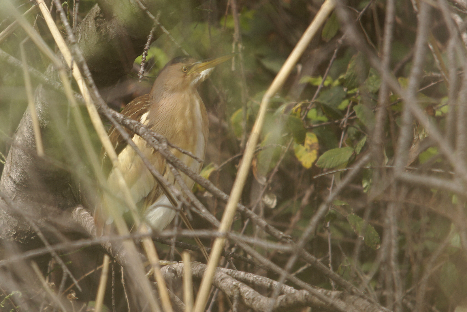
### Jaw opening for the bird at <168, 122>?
I'd estimate 116 millimeters.

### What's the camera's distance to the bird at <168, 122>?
The camera is 622 millimeters from the bird at <168, 122>.

